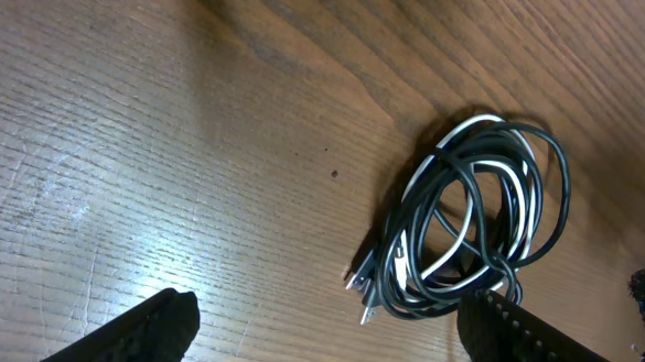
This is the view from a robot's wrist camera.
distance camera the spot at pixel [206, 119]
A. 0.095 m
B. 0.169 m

B

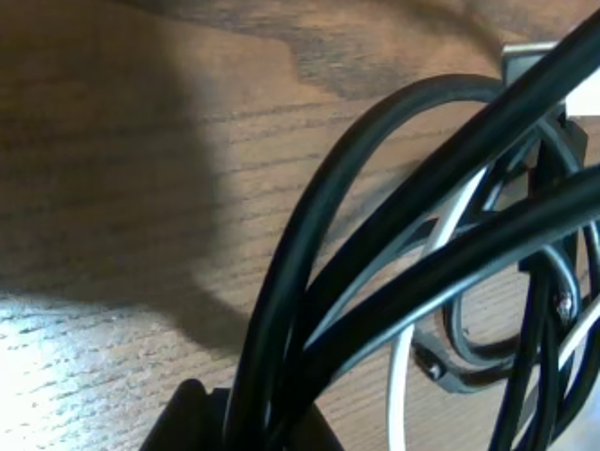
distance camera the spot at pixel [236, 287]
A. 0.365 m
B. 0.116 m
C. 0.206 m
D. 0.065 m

B

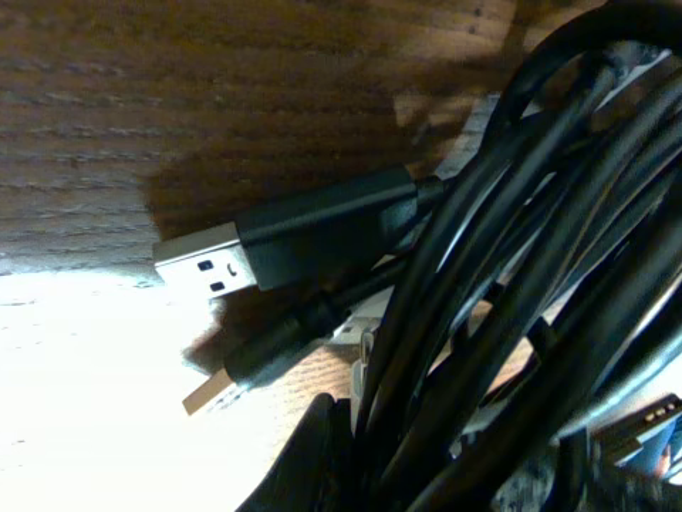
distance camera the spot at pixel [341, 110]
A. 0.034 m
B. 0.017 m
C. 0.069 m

C

